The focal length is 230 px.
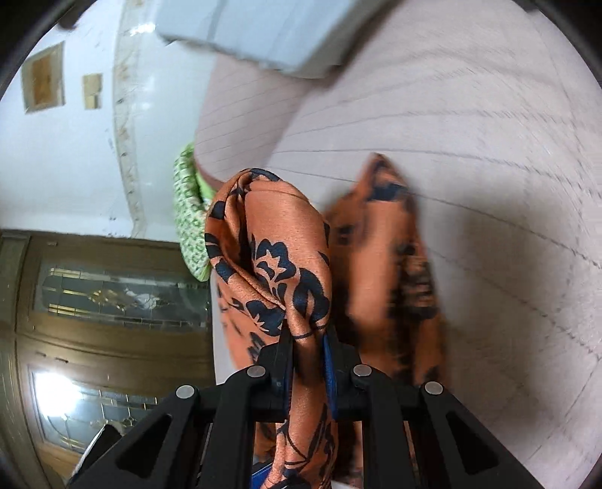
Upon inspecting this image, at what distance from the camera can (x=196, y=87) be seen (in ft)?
1.846

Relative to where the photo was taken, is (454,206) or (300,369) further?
(454,206)

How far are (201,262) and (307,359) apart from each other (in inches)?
36.78

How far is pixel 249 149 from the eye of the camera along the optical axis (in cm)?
51.3

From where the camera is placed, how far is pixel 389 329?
121mm

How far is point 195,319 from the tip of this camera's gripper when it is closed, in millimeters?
1444

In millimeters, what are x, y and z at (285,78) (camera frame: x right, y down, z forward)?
(-33, -359, 338)

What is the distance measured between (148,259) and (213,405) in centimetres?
161.0

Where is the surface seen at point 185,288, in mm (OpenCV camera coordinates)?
(-768, 144, 1391)

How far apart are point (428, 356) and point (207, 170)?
2.322 ft

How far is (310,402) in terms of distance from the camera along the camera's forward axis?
3.69 inches

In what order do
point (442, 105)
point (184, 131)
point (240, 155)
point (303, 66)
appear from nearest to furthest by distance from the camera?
point (442, 105)
point (303, 66)
point (240, 155)
point (184, 131)

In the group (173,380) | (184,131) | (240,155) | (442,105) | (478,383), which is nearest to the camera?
(478,383)

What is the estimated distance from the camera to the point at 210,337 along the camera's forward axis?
4.484 feet

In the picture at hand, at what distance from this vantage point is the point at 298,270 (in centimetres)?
11.0

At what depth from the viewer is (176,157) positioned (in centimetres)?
84.5

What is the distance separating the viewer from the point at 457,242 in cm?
11.5

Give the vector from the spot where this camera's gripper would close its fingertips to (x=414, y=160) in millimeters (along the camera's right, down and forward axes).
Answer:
(82, -116, 18)

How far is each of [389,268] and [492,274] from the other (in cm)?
6.1

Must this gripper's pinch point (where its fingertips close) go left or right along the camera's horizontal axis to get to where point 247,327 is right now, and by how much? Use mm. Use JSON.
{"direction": "left", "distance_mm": 36}

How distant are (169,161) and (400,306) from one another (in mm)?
1116

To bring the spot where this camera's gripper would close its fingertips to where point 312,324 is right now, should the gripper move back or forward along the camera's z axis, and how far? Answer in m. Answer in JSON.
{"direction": "back", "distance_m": 0.028}

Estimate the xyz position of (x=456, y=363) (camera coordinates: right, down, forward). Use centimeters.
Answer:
(8.9, 5.6, 10.5)

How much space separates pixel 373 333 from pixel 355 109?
0.793ft

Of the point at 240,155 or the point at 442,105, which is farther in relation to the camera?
the point at 240,155

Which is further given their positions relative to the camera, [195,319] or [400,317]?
[195,319]

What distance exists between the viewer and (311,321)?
0.102m
